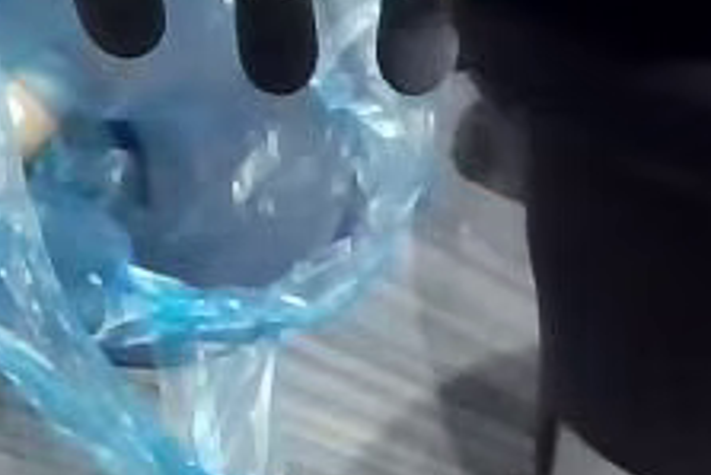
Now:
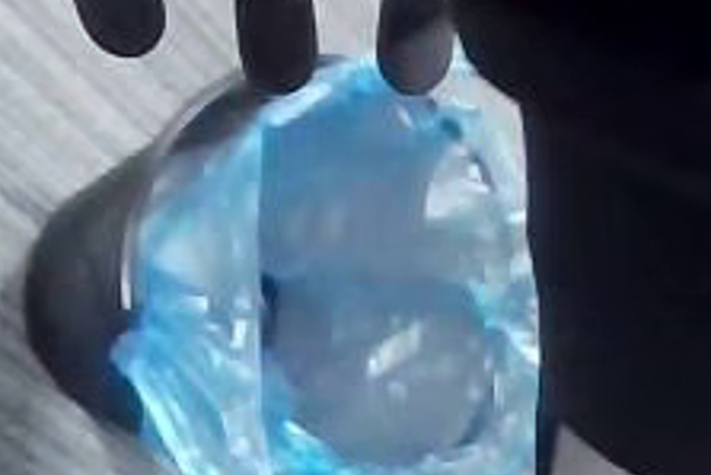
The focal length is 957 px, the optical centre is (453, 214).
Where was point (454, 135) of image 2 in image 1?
out of view
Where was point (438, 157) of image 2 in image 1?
out of view
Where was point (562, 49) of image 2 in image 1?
on the gripper
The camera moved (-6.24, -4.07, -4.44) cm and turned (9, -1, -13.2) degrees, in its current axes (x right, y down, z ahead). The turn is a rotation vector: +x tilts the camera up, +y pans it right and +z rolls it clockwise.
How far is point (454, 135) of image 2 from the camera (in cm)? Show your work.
Match in image 1: out of view, so can't triangulate
Estimated depth ≈ 47.5 cm
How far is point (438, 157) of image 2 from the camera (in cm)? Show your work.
Match in image 1: out of view, so can't triangulate
Estimated depth ≈ 48.6 cm
